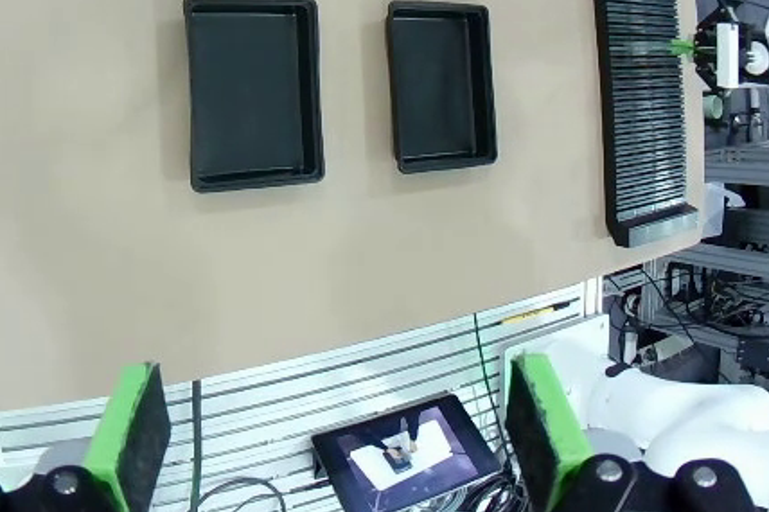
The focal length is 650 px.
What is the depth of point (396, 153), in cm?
70.6
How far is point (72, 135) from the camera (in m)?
0.581
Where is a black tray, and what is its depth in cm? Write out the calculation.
Position in the image: (254, 44)
Edge pixels: (191, 93), (316, 88)
Apparent size = √((316 - 191)² + (93 - 88)²) = 125 px
Real size ≈ 12.8 cm
Distance = focal length · real size / apparent size = 650 · 12.8 / 125 = 66.6 cm
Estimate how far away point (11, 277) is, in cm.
56.2
